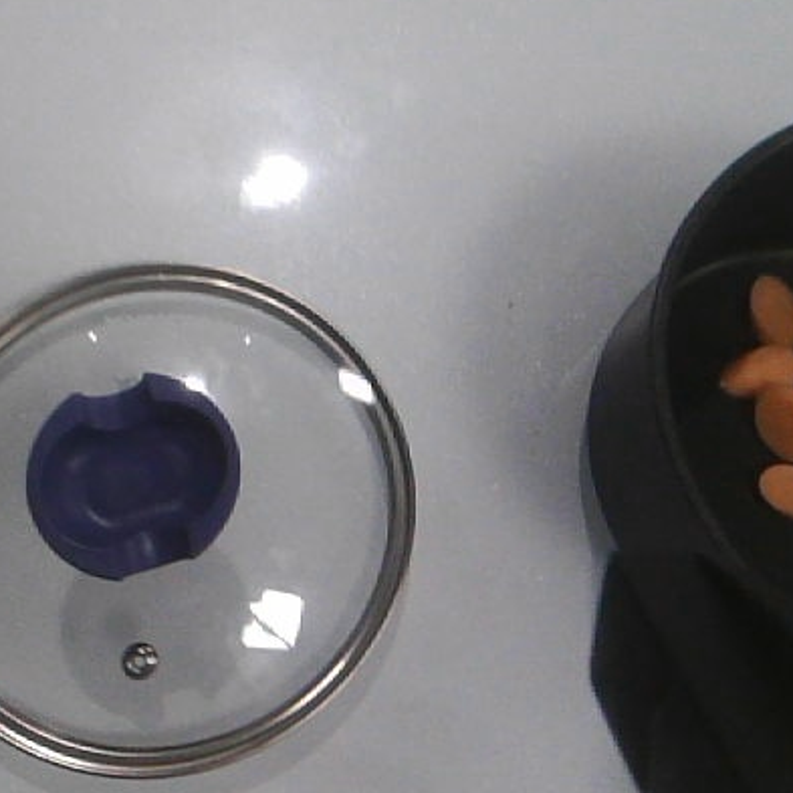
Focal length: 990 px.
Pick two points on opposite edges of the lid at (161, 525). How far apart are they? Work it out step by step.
Physical size ≈ 16.7 cm
Endpoints: (84, 279), (234, 757)
Size in pixels = √((234 − 84)² + (757 − 279)²) = 501 px
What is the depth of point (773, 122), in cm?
37.2
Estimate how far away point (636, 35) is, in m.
0.386
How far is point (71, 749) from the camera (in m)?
0.310
